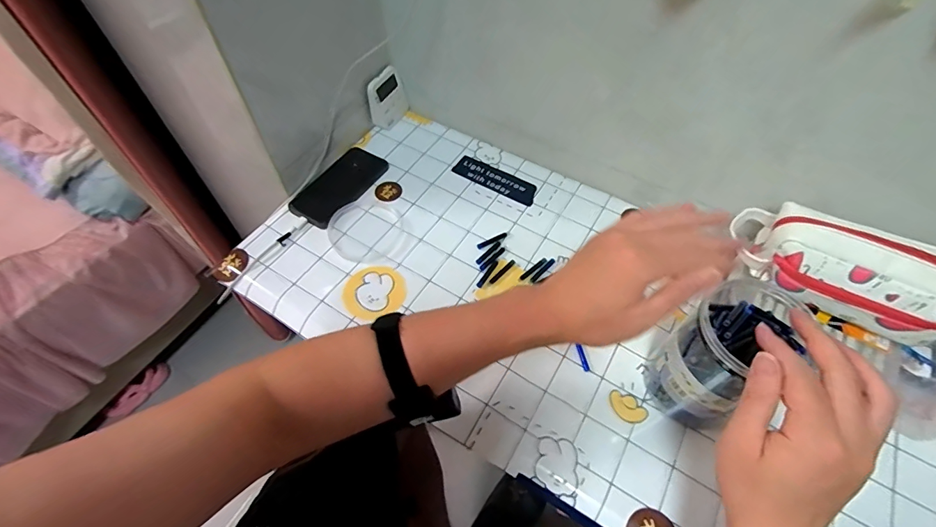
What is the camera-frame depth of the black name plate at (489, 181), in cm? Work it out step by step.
Opposite edges: (457, 163), (534, 197)
Real size parallel to the image plane ~ 13.1 cm
Size in the image = sqrt((534 - 457)**2 + (197 - 163)**2) = 84 px
Focal length ~ 430 px
Distance = focal length * real size / size in the image = 430 * 13.1 / 84 = 67.1 cm
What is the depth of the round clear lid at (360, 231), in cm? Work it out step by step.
Opposite edges: (326, 231), (404, 231)
Real size parallel to the image plane ~ 10.8 cm
Size in the image = 404 - 326 = 78 px
Distance = focal length * real size / size in the image = 430 * 10.8 / 78 = 59.5 cm
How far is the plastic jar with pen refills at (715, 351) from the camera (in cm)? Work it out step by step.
Opposite edges: (657, 406), (799, 301)
Real size parallel to the image plane ~ 17.9 cm
Size in the image = sqrt((799 - 657)**2 + (406 - 301)**2) = 177 px
Distance = focal length * real size / size in the image = 430 * 17.9 / 177 = 43.5 cm
